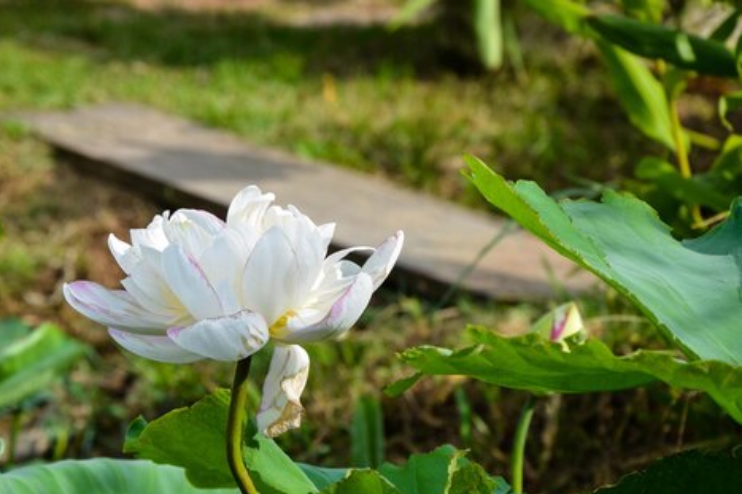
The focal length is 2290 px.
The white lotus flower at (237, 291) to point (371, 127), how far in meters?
3.6 m
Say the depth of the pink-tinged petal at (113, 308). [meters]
1.3 m
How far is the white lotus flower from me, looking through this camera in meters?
1.2 m
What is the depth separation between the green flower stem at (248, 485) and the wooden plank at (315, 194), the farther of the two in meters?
2.8 m
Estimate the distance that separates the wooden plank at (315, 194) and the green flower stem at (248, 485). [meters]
2.8 m
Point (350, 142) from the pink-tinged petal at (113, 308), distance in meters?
3.5 m
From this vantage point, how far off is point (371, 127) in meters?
4.8 m
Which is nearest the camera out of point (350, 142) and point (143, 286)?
Point (143, 286)
